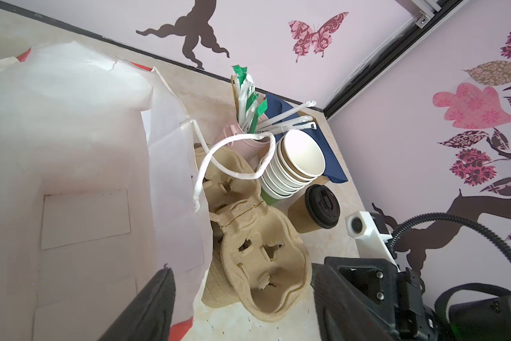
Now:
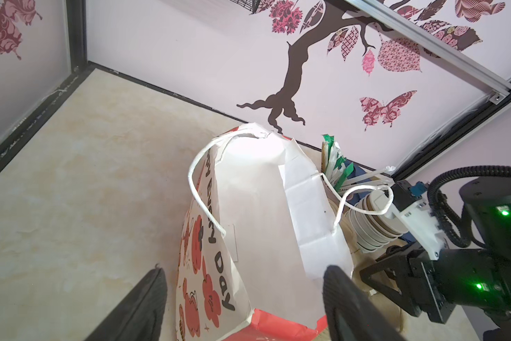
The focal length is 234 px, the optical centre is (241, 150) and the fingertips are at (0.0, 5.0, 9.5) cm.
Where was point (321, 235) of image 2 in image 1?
[183, 212]
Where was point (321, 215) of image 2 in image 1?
[186, 182]
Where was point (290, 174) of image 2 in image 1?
[156, 124]
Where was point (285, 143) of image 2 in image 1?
[150, 79]
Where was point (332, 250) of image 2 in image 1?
[192, 235]
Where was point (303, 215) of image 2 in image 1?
[165, 183]
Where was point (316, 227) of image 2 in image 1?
[178, 200]
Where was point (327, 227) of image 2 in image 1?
[191, 199]
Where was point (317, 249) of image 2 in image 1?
[175, 234]
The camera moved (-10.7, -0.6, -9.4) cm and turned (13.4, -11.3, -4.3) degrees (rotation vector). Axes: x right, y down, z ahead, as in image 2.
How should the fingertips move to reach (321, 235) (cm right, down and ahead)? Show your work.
Match in image 1: (183, 212)
Lens distortion: small
Corrected for the turn = (183, 212) rotated by (-13.4, 11.3, 4.3) degrees = (221, 269)
Parallax in x = 221 − 321 = -100 px
Pixels from centre = 221 − 241 = -20 px
Depth = (focal length × move right − pixels from centre × move ahead) ÷ parallax = (234 × (-10.7) − (-20) × (-9.4)) ÷ (-100) = (-2503.8 − 188) ÷ (-100) = -2691.8 ÷ (-100) = 26.9 cm
Right of the camera ≈ 9.3 cm
Down from the camera ≈ 9.1 cm
From the fingertips = (right, down, depth) − fingertips = (9.3, 9.1, 26.9) − (0.0, 5.0, 9.5) = (9.3, 4.1, 17.4) cm
Between the fingers? no
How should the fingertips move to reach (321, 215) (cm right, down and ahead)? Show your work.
Match in image 1: (186, 182)
Lens distortion: small
Corrected for the turn = (186, 182) rotated by (-13.4, 11.3, 4.3) degrees = (227, 236)
Parallax in x = 227 − 321 = -94 px
Pixels from centre = 227 − 241 = -14 px
Depth = (focal length × move right − pixels from centre × move ahead) ÷ parallax = (234 × (-10.7) − (-14) × (-9.4)) ÷ (-94) = (-2503.8 − 131.6) ÷ (-94) = -2635.4 ÷ (-94) = 28.0 cm
Right of the camera ≈ 9.6 cm
Down from the camera ≈ 7.3 cm
From the fingertips = (right, down, depth) − fingertips = (9.6, 7.3, 28.0) − (0.0, 5.0, 9.5) = (9.6, 2.3, 18.5) cm
Between the fingers? no
